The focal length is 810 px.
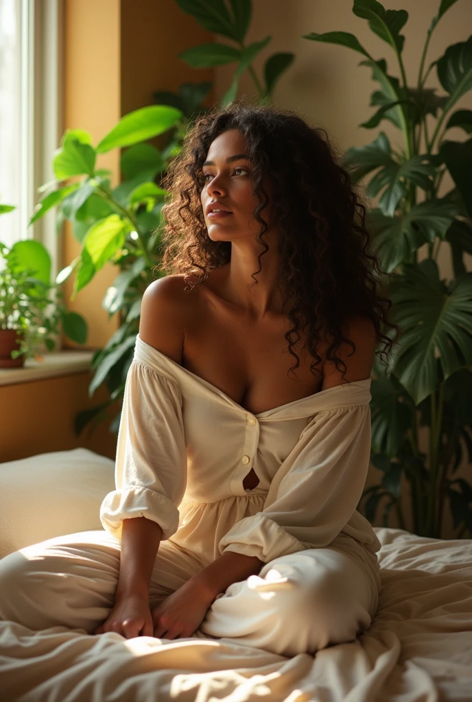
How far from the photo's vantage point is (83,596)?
1415 mm

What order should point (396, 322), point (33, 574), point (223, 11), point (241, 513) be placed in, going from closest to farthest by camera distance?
point (33, 574)
point (241, 513)
point (396, 322)
point (223, 11)

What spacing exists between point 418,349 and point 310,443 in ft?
1.70

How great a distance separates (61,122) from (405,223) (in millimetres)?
1351

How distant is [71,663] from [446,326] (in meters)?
1.21

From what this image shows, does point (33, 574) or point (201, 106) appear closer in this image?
point (33, 574)

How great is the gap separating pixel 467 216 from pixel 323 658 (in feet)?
4.52

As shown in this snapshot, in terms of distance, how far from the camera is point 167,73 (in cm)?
304

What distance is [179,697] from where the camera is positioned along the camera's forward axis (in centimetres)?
117

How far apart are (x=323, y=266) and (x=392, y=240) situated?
566mm

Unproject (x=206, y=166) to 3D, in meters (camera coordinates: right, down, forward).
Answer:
(-0.06, -0.38, 1.69)

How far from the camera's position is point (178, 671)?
48.8 inches

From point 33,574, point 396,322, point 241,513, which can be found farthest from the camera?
point 396,322

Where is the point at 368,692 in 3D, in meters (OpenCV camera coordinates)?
(0.20, 0.50, 1.20)

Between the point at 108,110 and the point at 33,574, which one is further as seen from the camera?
the point at 108,110

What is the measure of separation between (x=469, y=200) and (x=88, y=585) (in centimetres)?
138

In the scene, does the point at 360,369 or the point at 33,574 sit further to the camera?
the point at 360,369

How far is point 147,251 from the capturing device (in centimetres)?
264

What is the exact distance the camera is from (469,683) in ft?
4.10

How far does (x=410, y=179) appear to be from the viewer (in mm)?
2188

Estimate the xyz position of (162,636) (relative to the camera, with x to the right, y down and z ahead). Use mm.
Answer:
(-127, 492, 1398)

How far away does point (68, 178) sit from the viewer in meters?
2.85

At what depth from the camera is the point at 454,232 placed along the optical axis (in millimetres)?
2303
